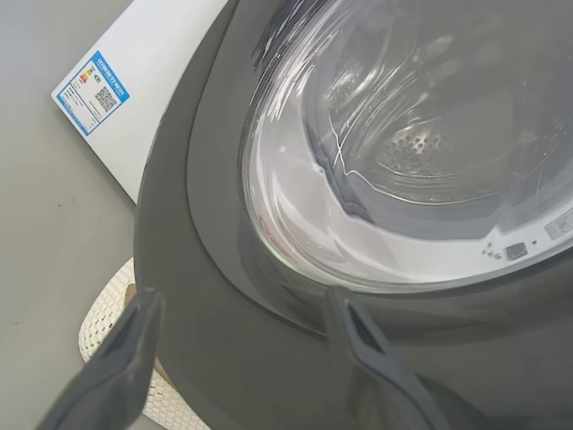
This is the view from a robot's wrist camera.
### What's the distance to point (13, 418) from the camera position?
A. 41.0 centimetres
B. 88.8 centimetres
A. 41.0 centimetres

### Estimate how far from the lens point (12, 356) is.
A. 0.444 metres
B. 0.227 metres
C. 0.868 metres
A. 0.444 metres

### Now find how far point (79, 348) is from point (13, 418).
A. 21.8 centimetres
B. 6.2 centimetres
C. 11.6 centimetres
C. 11.6 centimetres

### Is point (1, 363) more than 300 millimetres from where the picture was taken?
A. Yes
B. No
A. Yes

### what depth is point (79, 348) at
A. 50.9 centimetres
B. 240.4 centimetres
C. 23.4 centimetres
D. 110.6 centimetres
A. 50.9 centimetres

